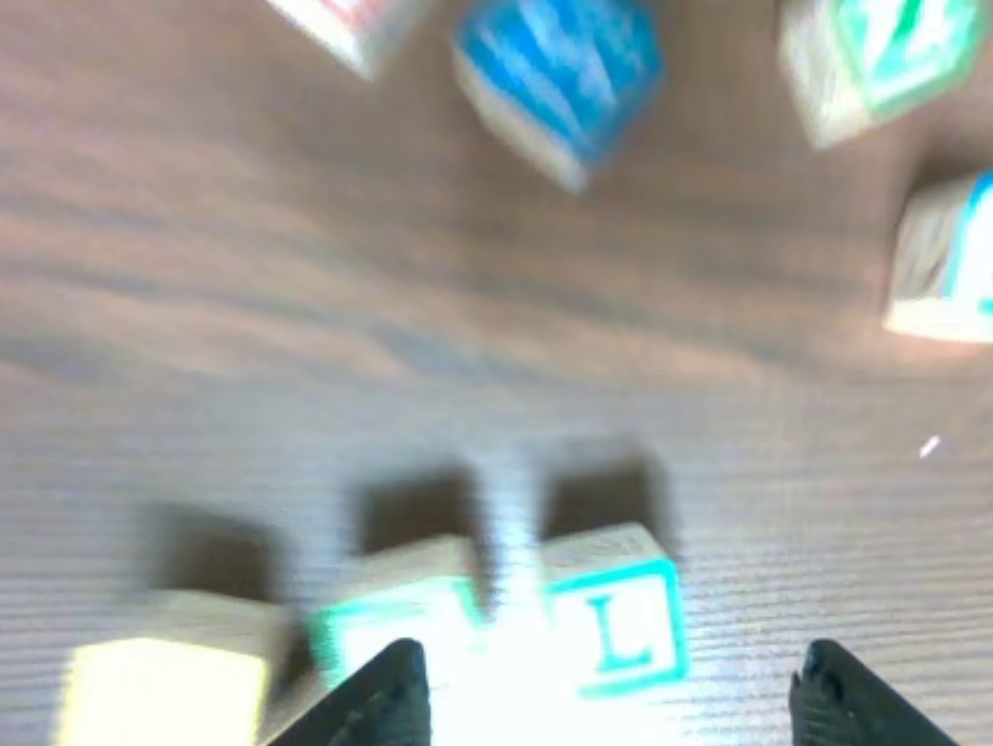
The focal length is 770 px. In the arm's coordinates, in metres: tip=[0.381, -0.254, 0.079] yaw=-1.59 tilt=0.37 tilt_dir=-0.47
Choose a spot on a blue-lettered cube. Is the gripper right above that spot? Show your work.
Blue-lettered cube: pixel (612, 594)
Spot straight below the gripper: (540, 519)
Offset right in the picture ≈ 0.012 m
Offset up in the picture ≈ -0.008 m
Picture right, in the arm's axes = (cos(yaw), sin(yaw)) = (cos(-1.59), sin(-1.59)) = (-0.019, -1.000)
Picture up, in the arm's axes = (-sin(yaw), cos(yaw)) = (1.000, -0.019)
Move = offset right × picture right + offset up × picture up = 0.012 × (-0.019, -1.000) + (-0.008) × (1.000, -0.019) = (-0.008, -0.012) m
Target = tip + move = (0.381, -0.254) + (-0.008, -0.012) = (0.373, -0.266) m
Distance to move = √((-0.008)² + (-0.012)²) = 0.014 m
Lined up (within 0.02 m)? 0.014 < 0.02, so yes
